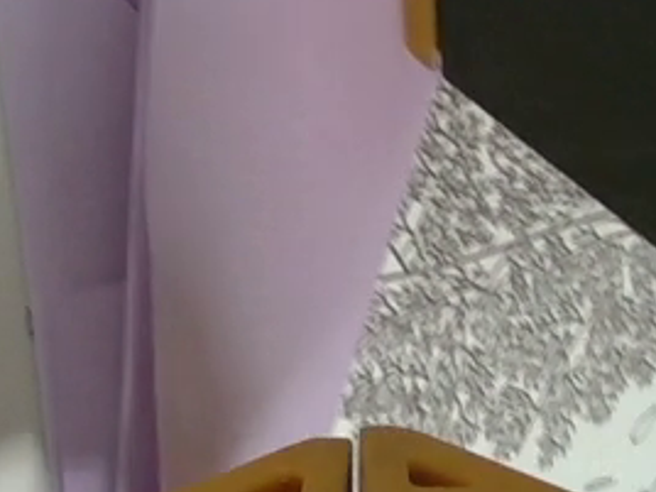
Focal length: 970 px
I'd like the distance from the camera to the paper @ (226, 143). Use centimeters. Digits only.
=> 10.9
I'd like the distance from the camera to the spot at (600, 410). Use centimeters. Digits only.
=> 17.8
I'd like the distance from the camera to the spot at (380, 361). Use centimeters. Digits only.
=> 13.7
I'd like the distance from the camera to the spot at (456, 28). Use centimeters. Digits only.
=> 8.7
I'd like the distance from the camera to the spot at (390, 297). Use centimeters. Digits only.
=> 13.4
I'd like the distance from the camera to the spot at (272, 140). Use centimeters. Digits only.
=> 11.3
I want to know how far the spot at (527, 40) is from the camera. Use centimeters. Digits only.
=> 8.0
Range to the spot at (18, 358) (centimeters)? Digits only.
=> 10.1
